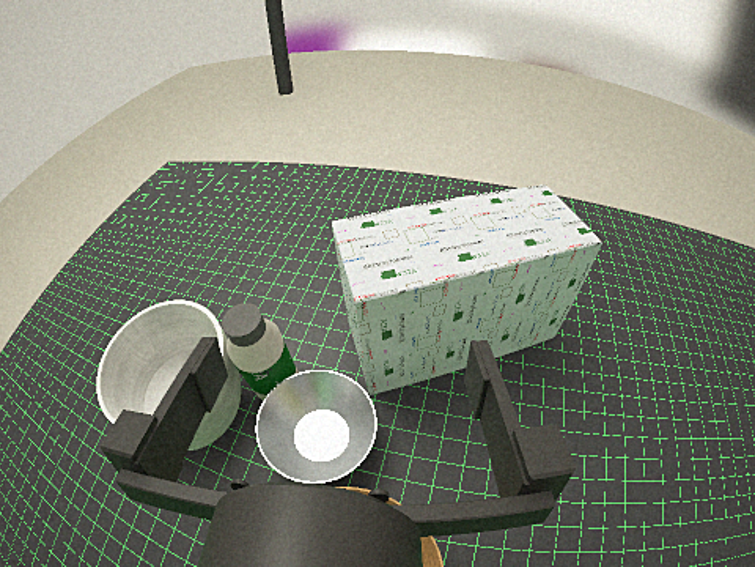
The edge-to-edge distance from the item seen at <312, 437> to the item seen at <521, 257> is 0.9 cm.
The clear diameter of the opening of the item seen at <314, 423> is 8.8 cm.
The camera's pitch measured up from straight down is 42 degrees.
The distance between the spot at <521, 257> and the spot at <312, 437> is 20.6 cm.
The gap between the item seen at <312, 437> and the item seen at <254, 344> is 0.4 cm.
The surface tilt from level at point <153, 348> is 80 degrees.
